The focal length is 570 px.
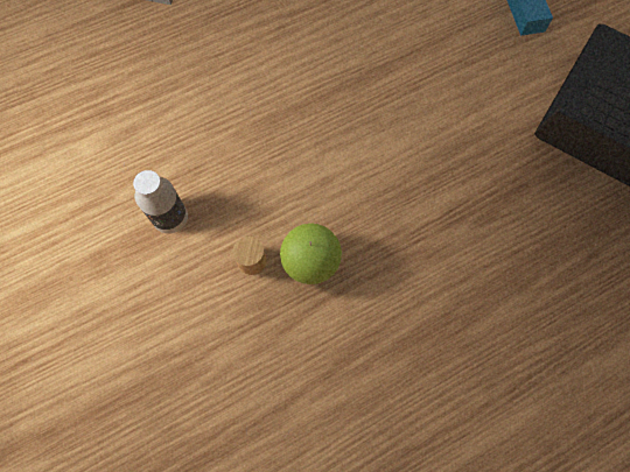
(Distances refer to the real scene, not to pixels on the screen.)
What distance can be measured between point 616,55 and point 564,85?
0.339 ft

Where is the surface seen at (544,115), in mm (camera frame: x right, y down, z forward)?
(332, -174, 810)

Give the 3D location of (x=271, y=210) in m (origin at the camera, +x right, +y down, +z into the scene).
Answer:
(-0.059, -0.035, 0.768)

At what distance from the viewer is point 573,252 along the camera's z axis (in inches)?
29.30

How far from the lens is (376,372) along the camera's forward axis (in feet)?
2.279

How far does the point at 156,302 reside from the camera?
726 mm

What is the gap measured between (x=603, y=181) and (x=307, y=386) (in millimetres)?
493

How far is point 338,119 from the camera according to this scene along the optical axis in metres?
0.815

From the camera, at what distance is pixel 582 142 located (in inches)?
26.47

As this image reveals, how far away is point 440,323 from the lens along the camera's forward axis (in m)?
0.714

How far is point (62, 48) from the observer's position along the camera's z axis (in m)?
0.859

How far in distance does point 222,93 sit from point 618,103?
0.577 metres

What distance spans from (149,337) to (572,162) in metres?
0.617

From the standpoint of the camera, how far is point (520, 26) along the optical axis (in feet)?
2.808

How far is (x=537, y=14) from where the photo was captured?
2.747 ft

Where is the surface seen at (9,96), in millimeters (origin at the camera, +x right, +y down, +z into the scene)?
(-444, -204, 831)
